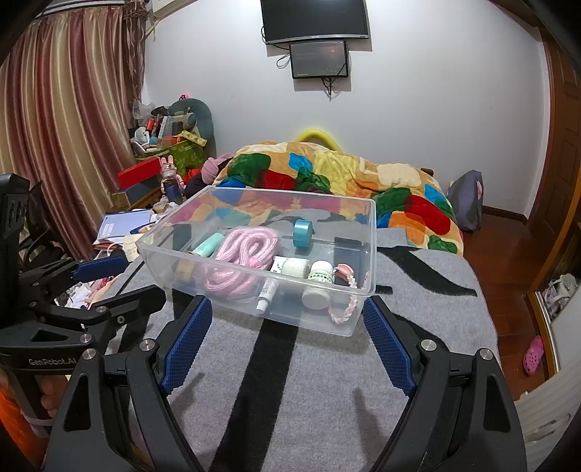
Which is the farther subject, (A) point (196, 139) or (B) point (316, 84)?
(A) point (196, 139)

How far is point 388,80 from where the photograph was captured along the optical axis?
1136 millimetres

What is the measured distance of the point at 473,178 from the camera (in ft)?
3.718

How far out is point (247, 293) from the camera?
20.2cm

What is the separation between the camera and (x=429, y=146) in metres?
1.321

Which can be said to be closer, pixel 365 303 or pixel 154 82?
pixel 365 303

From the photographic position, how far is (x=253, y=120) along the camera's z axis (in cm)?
159.6

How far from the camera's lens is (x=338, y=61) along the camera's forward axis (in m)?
1.102

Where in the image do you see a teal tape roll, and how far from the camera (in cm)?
(302,230), 28.8 cm

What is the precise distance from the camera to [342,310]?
0.175 m

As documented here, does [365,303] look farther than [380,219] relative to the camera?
No

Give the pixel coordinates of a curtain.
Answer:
(62,138)

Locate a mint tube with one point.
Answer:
(207,244)

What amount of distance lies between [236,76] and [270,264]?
5.764ft

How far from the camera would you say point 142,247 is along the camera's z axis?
22.0 centimetres

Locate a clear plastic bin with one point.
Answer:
(360,291)

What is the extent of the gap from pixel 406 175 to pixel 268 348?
782mm

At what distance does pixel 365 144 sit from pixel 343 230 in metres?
1.478

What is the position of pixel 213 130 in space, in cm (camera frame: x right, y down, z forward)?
(-58.3, -89.8, 160.9)

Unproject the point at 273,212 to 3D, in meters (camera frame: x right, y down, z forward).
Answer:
(-0.017, -0.041, 0.321)

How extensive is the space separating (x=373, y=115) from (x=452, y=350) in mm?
1622

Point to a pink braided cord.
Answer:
[345, 309]

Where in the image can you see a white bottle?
(321, 277)
